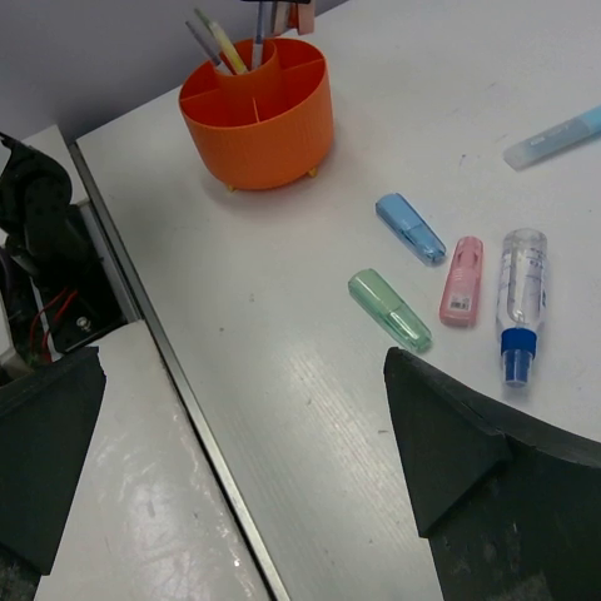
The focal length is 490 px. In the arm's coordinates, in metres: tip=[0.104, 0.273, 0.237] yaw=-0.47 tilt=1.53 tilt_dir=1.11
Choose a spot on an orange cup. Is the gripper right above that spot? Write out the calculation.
Orange cup: at (259, 124)
Spot straight below the gripper: (339, 526)
Gap right in the image ~ -0.028 m
Gap up in the image ~ 0.309 m
Image right, in the arm's axes = (cos(yaw), sin(yaw)) = (cos(-0.47), sin(-0.47)) = (0.892, -0.453)
Image up, in the arm's axes = (-sin(yaw), cos(yaw)) = (0.453, 0.892)
Move = gap right * image right + gap up * image up = -0.028 * (0.892, -0.453) + 0.309 * (0.453, 0.892) = (0.115, 0.288) m
Target = tip + move = (0.104, 0.273) + (0.115, 0.288) = (0.219, 0.561) m
Distance to move = sqrt(0.115**2 + 0.288**2) = 0.310 m
Lined up (within 0.02 m)? 0.310 >= 0.02, so no
